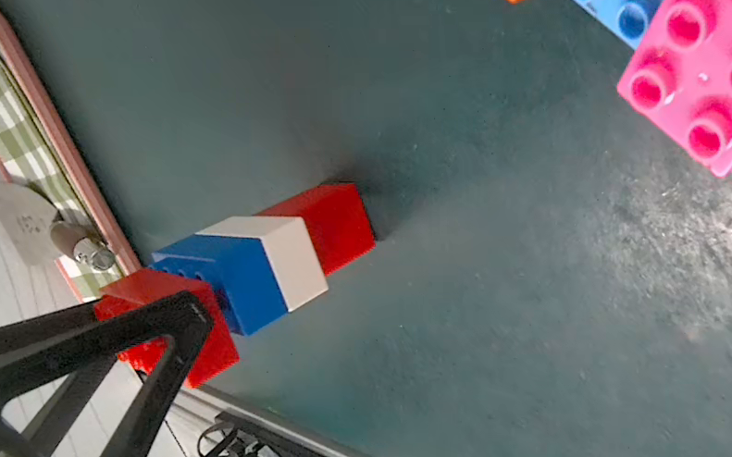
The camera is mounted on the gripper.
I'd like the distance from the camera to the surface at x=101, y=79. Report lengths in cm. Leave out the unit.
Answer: 48.2
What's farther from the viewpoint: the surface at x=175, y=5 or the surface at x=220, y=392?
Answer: surface at x=220, y=392
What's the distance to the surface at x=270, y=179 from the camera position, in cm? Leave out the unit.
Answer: 36.7
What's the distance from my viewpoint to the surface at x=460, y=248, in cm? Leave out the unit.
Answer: 26.8
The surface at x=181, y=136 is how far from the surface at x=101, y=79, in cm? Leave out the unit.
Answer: 9.1
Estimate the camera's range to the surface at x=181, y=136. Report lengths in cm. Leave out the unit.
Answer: 43.0
